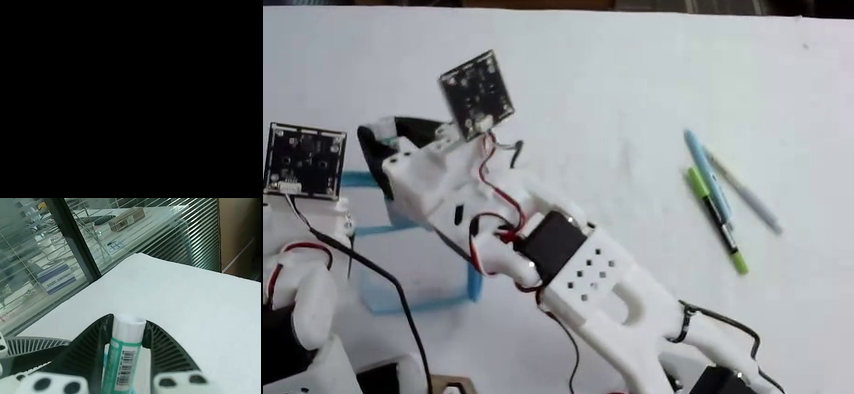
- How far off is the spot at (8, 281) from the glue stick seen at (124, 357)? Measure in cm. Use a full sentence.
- The glue stick seen at (124, 357) and the spot at (8, 281) sit about 59.1 cm from each other.
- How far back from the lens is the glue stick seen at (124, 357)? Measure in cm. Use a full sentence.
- The camera sees the glue stick seen at (124, 357) at a depth of 12.3 cm.
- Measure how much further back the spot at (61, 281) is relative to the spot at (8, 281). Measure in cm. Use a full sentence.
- Depth-wise, the spot at (61, 281) exceeds the spot at (8, 281) by 8.9 cm.
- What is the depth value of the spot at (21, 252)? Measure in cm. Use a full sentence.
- Relative to the camera, the spot at (21, 252) sits at a depth of 56.0 cm.
